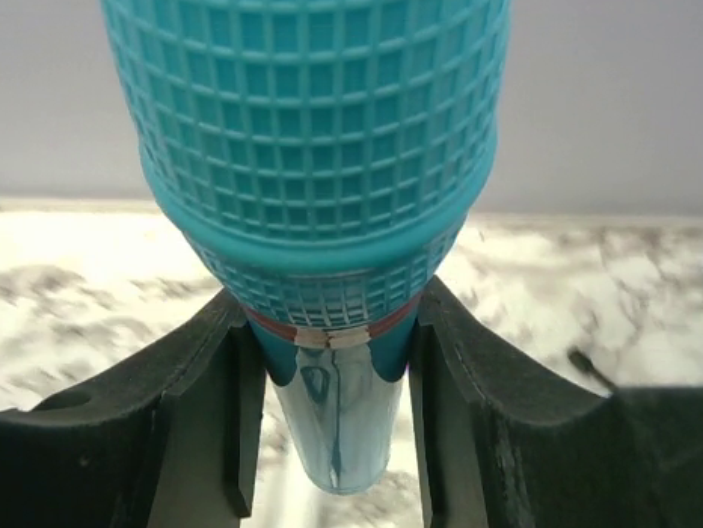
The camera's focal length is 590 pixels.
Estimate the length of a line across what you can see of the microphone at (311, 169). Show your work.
Real size ≈ 4.3 cm
Opposite edges: (142, 169), (489, 169)
Size in the image = 489 − 142 = 347 px
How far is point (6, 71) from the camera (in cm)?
44.0
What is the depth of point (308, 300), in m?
0.081
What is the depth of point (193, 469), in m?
0.081
